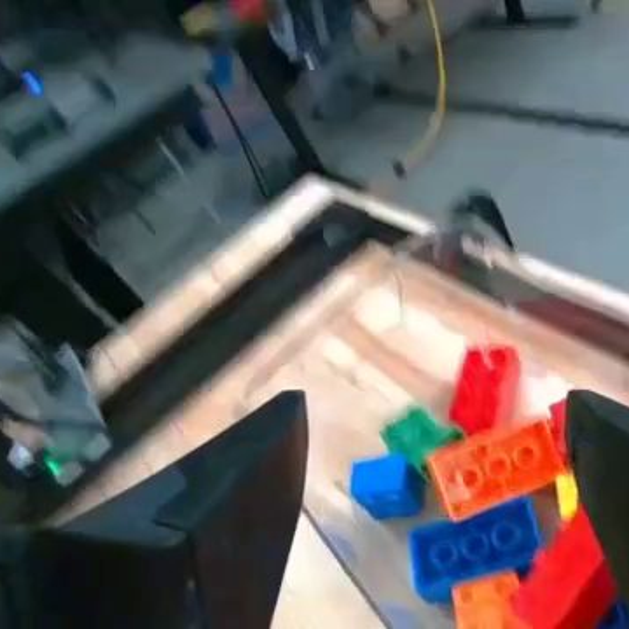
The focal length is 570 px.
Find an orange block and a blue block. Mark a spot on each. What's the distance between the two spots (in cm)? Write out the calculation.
Orange block: pixel (502, 463), depth ~ 28.8 cm
Blue block: pixel (486, 544), depth ~ 27.3 cm
Gap across the image ~ 3.6 cm
Depth gap = 28.8 - 27.3 = 1.5 cm
Distance = sqrt(gap across the image**2 + depth gap**2) = sqrt(3.6**2 + 1.5**2) = 3.9 cm
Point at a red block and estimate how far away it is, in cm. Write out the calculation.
Pixel: (486, 392)
Edges: (456, 384), (516, 396)
Apparent size = sqrt((516 - 456)**2 + (396 - 384)**2) = 61 px
Real size ~ 3.6 cm
Depth = focal length * real size / apparent size = 570 * 3.6 / 61 = 33.6 cm
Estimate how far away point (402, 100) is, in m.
3.00
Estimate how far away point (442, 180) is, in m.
2.29
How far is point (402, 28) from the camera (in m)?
3.77
